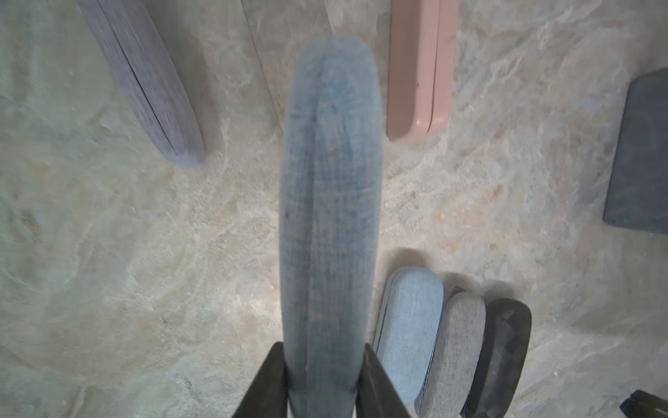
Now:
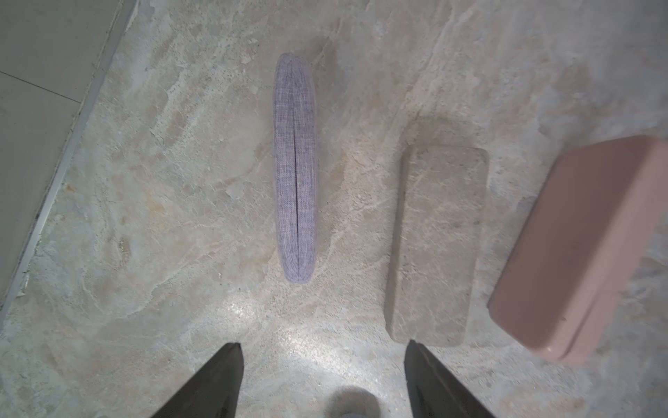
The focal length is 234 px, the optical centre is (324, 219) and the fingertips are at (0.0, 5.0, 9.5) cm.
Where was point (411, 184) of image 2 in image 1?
[255, 30]
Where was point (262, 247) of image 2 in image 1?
[161, 165]
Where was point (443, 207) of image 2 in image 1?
[293, 40]
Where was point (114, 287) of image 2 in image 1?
[39, 264]
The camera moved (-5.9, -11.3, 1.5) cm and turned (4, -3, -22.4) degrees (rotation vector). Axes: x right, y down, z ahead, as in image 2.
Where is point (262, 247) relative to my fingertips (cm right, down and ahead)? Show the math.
Match in image 1: (161, 165)
Lens distortion: small
With the camera's turn undone = (161, 165) rotated by (-4, 3, 22.4) degrees = (209, 131)
Shift in y = 131 − 247 = -116 px
Pixels from centre = 131 − 219 = -88 px
Depth = (focal length × move down − pixels from centre × move ahead) / shift = (234 × (-11.3) − (-88) × 1.5) / (-116) = (-2644.2 − (-132)) / (-116) = -2512.2 / (-116) = 21.7 cm
Right of the camera ≈ -5.8 cm
Down from the camera ≈ 2.4 cm
Offset = (right, down, depth) − fingertips = (-5.8, 2.4, 21.7) − (0.0, 5.0, 9.5) = (-5.8, -2.6, 12.2) cm
Between the fingers? no
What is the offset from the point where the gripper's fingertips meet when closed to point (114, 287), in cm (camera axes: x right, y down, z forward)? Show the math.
Match in image 1: (39, 264)
Lens distortion: small
With the camera's turn undone = (39, 264) rotated by (-4, 3, 22.4) degrees = (69, 174)
Shift in y = 174 − 287 = -113 px
Pixels from centre = 174 − 219 = -45 px
Depth = (focal length × move down − pixels from centre × move ahead) / shift = (234 × (-11.3) − (-45) × 1.5) / (-113) = (-2644.2 − (-67.5)) / (-113) = -2576.7 / (-113) = 22.8 cm
Right of the camera ≈ -20.6 cm
Down from the camera ≈ 6.2 cm
Offset = (right, down, depth) − fingertips = (-20.6, 6.2, 22.8) − (0.0, 5.0, 9.5) = (-20.6, 1.2, 13.3) cm
Between the fingers? no
